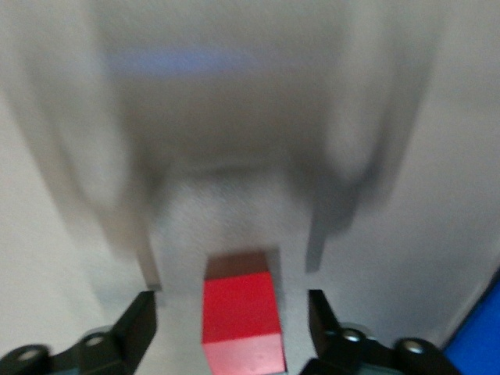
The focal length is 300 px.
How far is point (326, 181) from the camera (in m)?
0.136
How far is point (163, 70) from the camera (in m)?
0.104
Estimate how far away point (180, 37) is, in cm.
9.9
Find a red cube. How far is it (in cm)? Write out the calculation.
Pixel: (242, 341)
Edge pixels: (202, 332), (278, 321)
Size in the image = √((278 - 202)² + (332 - 321)²) = 77 px
Real size ≈ 3.5 cm
Depth = focal length × real size / size in the image = 300 × 3.5 / 77 = 13.6 cm
